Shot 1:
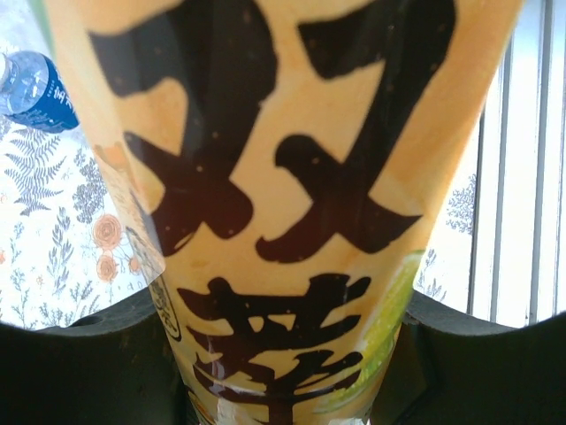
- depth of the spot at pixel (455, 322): 7.5 centimetres
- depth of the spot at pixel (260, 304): 6.2 centimetres
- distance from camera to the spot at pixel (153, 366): 7.5 centimetres
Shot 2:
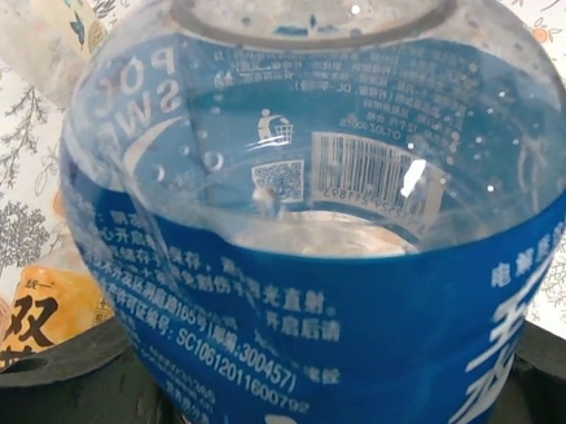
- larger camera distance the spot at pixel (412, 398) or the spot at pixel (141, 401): The spot at pixel (141, 401)
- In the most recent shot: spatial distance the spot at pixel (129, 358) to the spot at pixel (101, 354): 0.4 centimetres
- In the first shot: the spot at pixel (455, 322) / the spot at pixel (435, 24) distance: 6.0 centimetres
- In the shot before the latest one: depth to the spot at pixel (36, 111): 29.2 centimetres
